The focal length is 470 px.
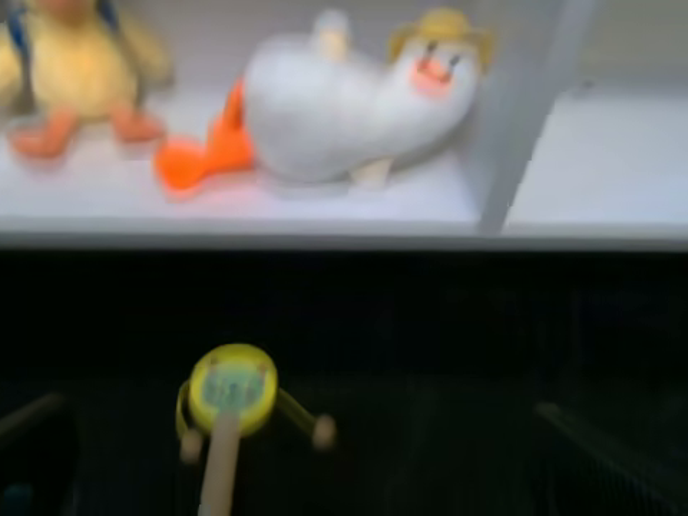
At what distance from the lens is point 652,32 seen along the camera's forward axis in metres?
0.38

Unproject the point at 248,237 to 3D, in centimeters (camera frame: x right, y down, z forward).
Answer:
(-5.1, -1.1, 24.5)

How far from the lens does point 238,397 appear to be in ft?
0.82

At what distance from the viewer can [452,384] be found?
28.5 cm

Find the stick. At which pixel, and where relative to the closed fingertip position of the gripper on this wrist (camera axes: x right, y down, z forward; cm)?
(231, 390), offset (-5.3, 4.2, 15.4)

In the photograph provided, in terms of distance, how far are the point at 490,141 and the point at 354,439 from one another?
171mm

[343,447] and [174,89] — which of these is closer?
[343,447]

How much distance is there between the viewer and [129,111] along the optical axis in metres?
0.28

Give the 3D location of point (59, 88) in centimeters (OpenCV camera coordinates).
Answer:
(-16.8, -10.1, 26.2)

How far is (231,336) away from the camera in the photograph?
29.9cm

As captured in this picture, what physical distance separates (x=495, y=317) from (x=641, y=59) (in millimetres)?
246

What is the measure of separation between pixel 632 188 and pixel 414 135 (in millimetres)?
131

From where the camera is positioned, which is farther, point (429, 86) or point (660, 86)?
point (660, 86)

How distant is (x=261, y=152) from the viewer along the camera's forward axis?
24.9cm

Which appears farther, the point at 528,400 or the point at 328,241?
the point at 528,400

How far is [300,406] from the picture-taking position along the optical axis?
26.3 cm

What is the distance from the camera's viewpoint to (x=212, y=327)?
0.30m

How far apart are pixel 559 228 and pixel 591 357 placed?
10.4 cm
